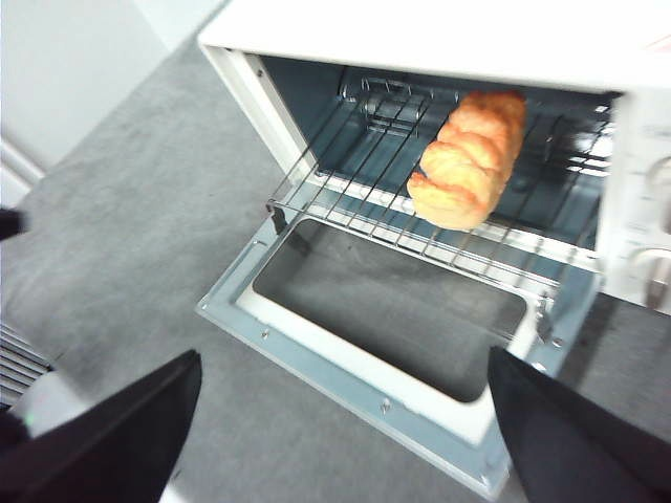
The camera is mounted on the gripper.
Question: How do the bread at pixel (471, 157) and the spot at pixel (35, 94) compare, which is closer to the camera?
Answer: bread at pixel (471, 157)

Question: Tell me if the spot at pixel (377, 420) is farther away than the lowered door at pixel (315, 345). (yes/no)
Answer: no

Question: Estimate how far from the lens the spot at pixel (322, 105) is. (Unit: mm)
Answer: 447

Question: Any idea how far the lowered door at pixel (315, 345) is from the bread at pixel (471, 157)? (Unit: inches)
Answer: 7.1

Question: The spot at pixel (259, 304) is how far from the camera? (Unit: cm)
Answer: 40.9

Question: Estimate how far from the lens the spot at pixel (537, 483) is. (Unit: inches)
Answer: 3.8

